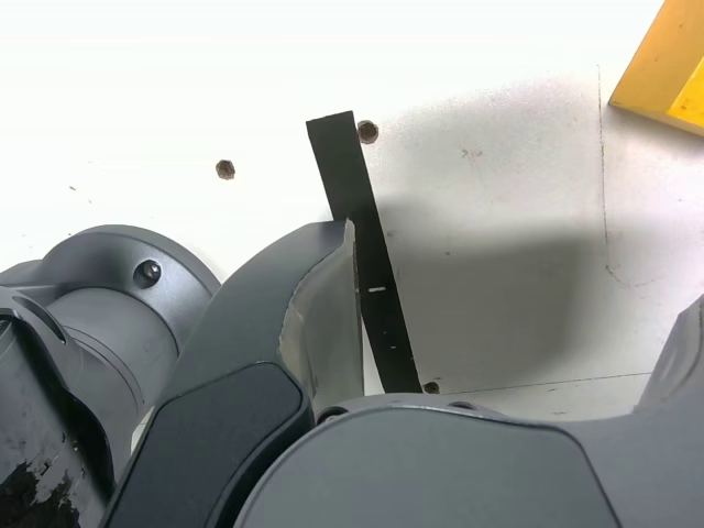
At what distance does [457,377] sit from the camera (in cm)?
22.2

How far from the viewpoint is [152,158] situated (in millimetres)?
189

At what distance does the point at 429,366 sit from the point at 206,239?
0.420 feet

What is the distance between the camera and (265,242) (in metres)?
0.200

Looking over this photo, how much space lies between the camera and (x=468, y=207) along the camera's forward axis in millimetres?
182

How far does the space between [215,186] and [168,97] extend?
4.0cm

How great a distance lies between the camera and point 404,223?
7.43 inches

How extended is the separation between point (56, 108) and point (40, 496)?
0.499ft

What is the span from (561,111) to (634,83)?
2.4cm

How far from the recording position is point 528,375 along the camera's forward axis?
0.709ft

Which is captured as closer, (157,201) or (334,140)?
(334,140)

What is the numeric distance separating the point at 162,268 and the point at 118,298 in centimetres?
2.3

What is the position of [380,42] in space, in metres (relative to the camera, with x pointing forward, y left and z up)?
(0.159, -0.012, 0.083)

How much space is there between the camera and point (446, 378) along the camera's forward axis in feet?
0.732

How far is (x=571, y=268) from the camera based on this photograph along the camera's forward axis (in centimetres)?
18.9

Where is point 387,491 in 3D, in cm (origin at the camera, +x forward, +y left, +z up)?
(5.2, -0.5, -2.7)

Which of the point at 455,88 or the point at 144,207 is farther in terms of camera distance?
the point at 144,207

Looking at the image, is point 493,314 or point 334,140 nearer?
point 334,140

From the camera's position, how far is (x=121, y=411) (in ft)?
0.544

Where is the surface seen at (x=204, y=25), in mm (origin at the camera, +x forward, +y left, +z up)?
(163, 55, 91)

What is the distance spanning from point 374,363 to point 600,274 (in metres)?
0.114
